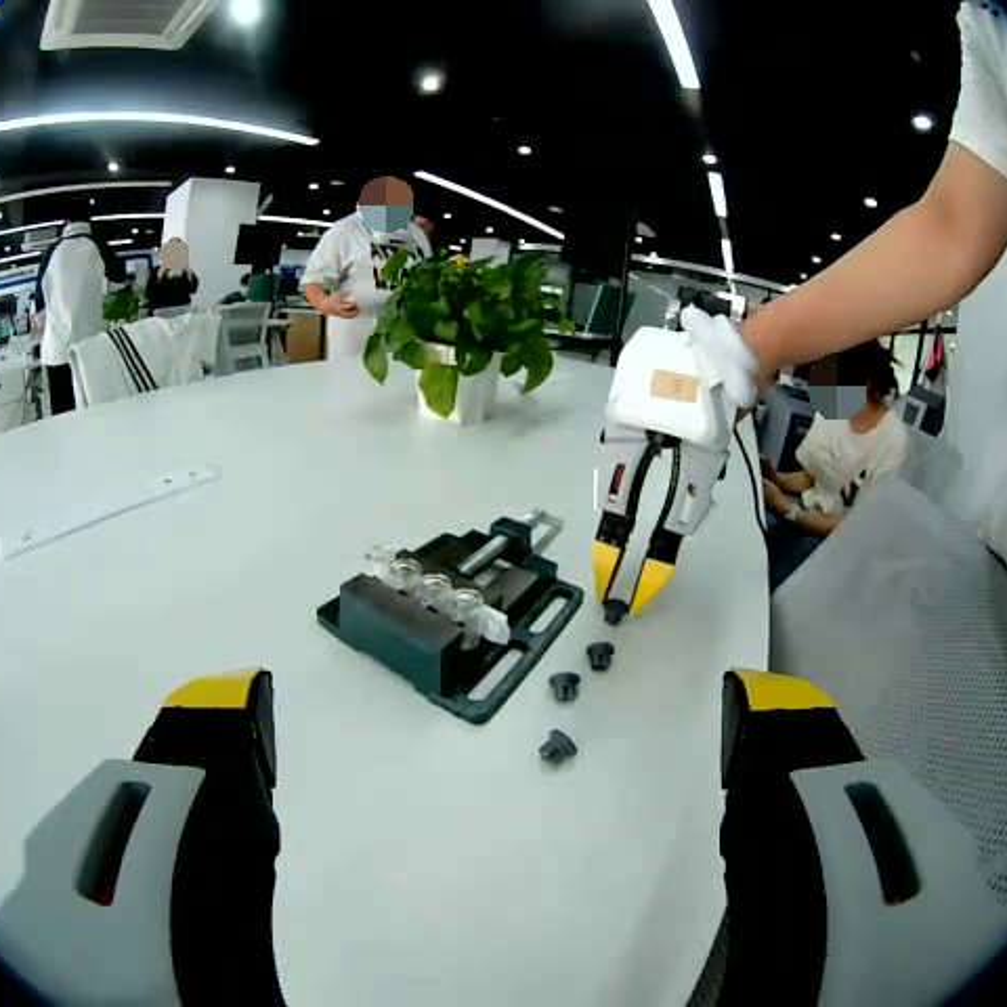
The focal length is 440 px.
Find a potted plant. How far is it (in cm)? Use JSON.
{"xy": [466, 324], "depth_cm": 66.1}
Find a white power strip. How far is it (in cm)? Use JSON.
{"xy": [191, 477], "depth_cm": 45.5}
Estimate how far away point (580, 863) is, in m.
0.14
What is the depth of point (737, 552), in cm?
44.0
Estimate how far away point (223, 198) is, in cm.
346.8
